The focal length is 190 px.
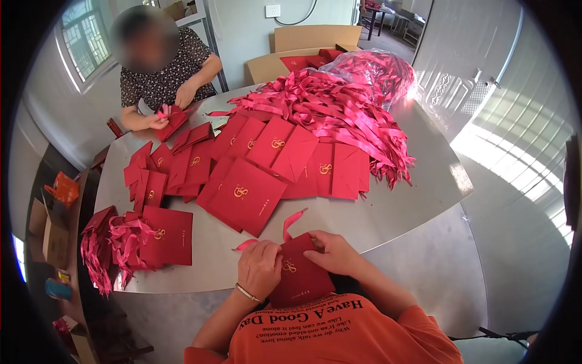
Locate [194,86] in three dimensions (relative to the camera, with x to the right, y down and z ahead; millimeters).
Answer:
(-410, -397, 597)

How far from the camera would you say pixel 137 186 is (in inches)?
16.97

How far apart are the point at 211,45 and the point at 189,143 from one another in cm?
90.0

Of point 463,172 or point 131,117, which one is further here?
point 131,117

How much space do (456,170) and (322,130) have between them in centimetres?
52.8

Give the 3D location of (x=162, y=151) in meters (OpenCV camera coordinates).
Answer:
(-0.450, -0.109, 0.505)

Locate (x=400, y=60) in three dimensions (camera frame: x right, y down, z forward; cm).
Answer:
(44.5, -52.1, 56.6)

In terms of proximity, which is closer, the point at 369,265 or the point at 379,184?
the point at 369,265

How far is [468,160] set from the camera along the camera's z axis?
1064 millimetres

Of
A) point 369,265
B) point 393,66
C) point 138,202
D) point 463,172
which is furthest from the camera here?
point 393,66

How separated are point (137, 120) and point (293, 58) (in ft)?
2.87

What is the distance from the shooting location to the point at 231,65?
1.05 metres

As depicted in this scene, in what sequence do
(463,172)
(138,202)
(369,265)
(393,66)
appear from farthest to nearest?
(393,66) → (463,172) → (138,202) → (369,265)

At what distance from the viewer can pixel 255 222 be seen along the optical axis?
0.41m

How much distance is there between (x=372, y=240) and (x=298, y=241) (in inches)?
8.57

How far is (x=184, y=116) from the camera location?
57.3cm

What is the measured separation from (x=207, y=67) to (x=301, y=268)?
87.7 centimetres

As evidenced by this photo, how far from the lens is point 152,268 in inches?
13.46

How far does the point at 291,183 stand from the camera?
441 millimetres

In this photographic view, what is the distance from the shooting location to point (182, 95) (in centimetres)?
56.6

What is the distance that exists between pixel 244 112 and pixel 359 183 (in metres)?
0.41

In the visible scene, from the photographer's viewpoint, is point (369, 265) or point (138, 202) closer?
point (369, 265)

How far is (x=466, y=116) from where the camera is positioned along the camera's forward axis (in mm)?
923
